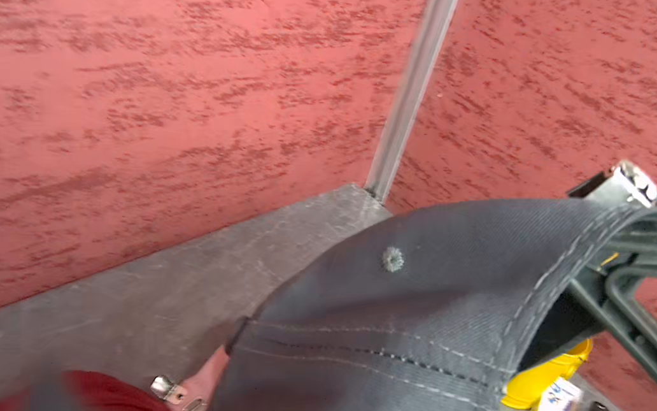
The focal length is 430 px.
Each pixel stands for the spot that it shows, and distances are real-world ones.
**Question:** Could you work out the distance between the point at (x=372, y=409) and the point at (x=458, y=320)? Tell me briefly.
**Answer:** Close to 3.4 centimeters.

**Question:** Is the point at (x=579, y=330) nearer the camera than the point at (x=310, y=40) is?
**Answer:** yes

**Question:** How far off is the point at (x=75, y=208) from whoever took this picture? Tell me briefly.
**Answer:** Somewhere near 48.7 centimeters.

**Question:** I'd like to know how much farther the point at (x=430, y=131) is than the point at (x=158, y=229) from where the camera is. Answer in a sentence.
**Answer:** That's about 20.1 centimeters.

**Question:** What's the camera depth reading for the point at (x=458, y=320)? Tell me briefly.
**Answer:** Roughly 11.5 centimeters from the viewpoint.

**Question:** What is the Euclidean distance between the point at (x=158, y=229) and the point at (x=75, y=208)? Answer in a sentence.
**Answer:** I'd say 10.8 centimeters.

